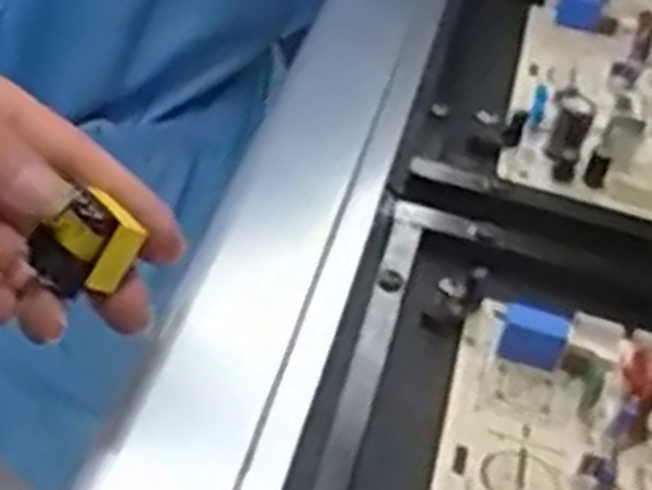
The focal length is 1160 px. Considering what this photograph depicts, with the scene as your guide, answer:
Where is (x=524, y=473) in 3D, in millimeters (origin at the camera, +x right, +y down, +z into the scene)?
(52, 60, 320)

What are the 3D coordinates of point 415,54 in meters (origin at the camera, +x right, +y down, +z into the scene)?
(0.036, -0.077, 0.472)

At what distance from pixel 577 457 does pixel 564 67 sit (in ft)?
0.694

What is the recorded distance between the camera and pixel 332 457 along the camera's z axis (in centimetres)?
30.5

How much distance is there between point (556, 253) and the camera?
38.2cm

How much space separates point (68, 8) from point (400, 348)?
36.6 cm

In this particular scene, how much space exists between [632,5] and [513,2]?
0.177 ft

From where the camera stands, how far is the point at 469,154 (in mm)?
427

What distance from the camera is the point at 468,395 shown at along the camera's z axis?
338mm

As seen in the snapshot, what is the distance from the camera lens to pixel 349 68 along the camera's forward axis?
0.488 metres

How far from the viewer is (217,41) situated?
68.8 cm

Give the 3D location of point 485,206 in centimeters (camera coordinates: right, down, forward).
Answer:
(5.2, -1.3, 39.3)

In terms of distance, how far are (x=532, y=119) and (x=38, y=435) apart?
18.16 inches

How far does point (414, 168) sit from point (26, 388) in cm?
44.7

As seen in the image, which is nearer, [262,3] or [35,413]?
[262,3]

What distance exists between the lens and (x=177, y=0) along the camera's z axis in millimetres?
663

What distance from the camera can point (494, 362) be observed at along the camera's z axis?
348 millimetres

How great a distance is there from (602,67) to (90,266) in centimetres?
26.8

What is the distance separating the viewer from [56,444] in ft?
2.532
